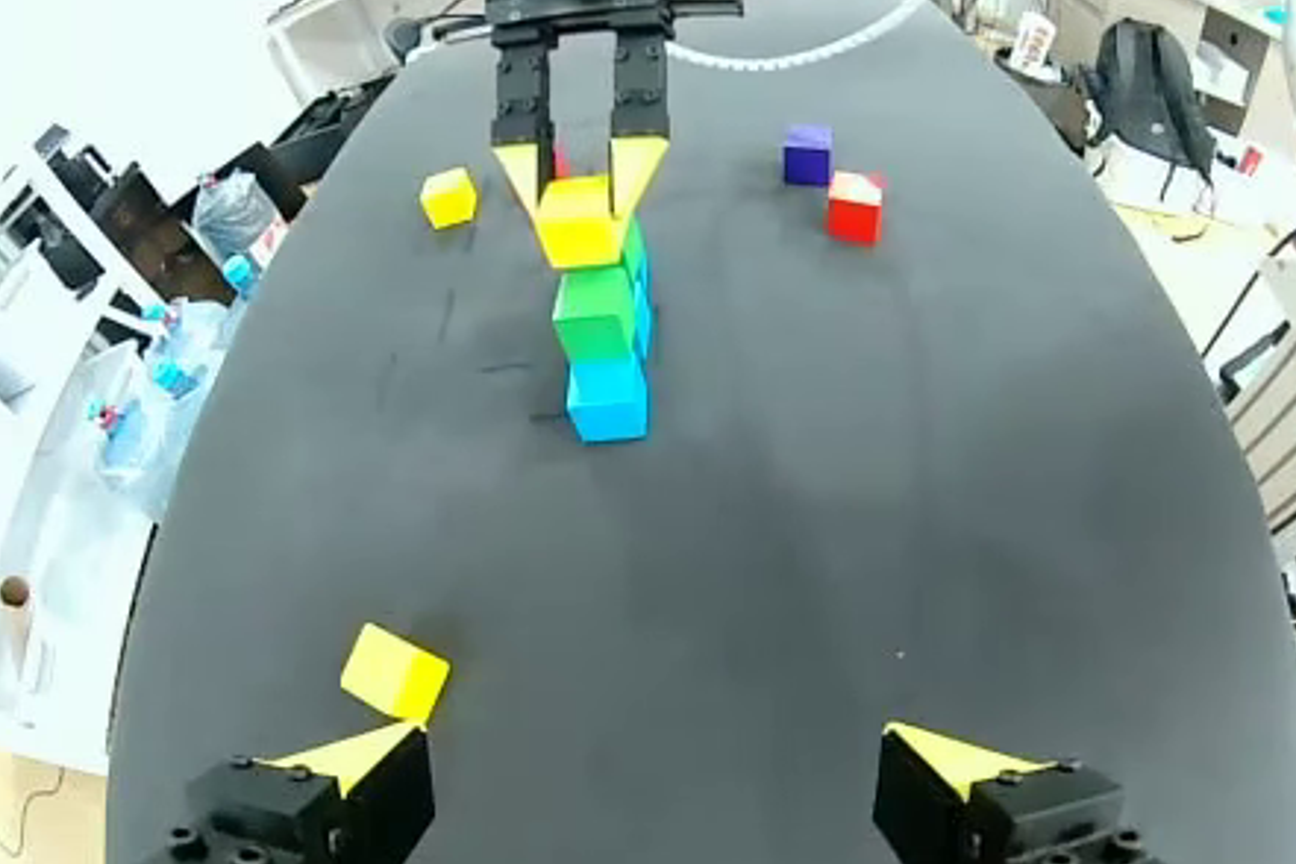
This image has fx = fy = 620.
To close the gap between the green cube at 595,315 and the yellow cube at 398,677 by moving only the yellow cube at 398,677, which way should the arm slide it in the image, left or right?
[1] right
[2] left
1
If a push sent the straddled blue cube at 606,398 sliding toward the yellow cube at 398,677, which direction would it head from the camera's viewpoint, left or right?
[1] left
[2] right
1
